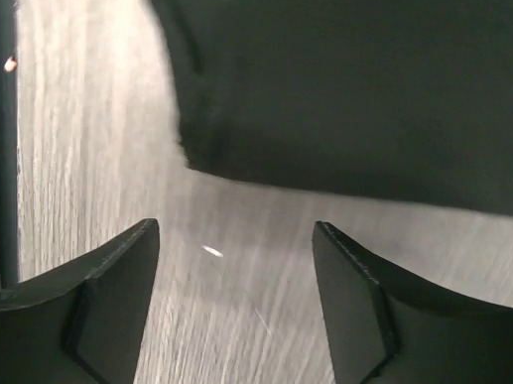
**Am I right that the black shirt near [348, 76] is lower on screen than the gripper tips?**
nope

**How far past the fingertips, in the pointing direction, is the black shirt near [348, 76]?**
roughly 0.039 metres

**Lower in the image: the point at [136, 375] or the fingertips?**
the point at [136, 375]

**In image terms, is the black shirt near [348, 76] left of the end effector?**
nope

